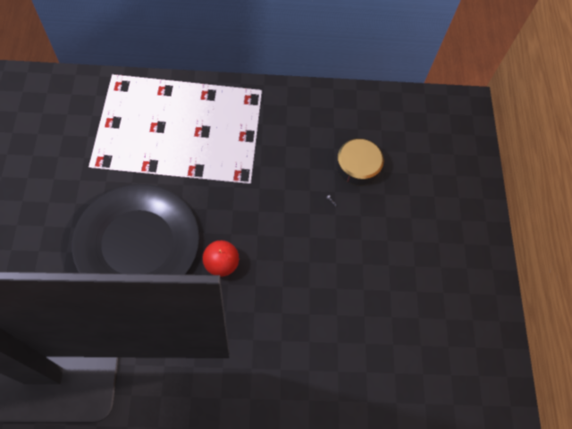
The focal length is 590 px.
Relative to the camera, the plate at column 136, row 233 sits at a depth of 103.2 centimeters.
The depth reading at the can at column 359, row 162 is 108.4 centimeters.
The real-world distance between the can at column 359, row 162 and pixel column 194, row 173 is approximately 30.5 centimeters.
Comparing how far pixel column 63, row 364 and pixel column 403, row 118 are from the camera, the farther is pixel column 403, row 118.
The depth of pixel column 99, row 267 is 99.7 centimeters.
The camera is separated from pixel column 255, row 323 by 98.4 centimeters.
